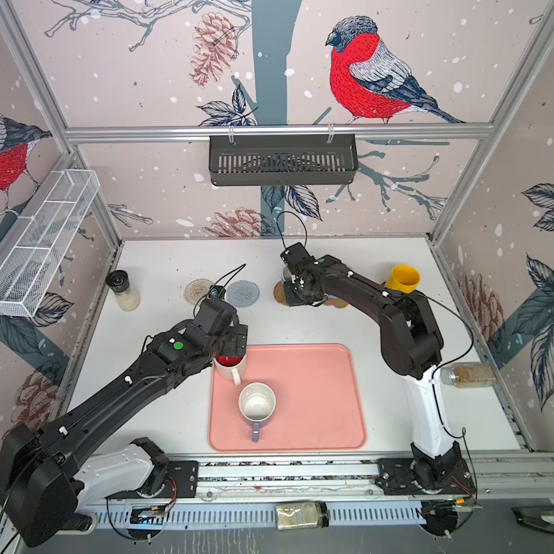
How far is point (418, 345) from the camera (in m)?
0.579
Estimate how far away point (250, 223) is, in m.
1.237
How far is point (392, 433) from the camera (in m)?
0.816
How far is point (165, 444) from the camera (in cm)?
80.5
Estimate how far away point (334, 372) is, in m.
0.904
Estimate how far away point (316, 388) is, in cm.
87.5
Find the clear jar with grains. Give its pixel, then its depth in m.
(472, 375), 0.850 m
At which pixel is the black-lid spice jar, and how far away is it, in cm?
(117, 281), 97.4 cm
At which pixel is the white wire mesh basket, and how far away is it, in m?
(75, 189), 0.938 m
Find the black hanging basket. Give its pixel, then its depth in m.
(280, 161), 1.073 m
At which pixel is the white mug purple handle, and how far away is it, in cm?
(256, 402), 84.6 cm
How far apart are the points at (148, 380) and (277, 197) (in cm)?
80.5
